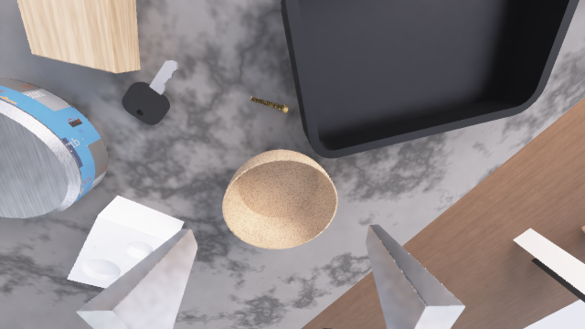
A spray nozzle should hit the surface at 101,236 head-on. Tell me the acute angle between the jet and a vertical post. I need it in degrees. ~0°
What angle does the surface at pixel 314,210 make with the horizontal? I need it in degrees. ~71°
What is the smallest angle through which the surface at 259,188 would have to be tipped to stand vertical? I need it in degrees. ~90°
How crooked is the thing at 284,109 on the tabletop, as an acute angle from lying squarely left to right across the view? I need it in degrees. ~18°
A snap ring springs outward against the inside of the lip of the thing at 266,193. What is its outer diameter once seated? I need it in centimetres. ~8.3 centimeters
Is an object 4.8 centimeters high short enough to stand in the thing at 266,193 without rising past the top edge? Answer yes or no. no
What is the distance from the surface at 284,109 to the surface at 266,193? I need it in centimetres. ~7.4 centimeters
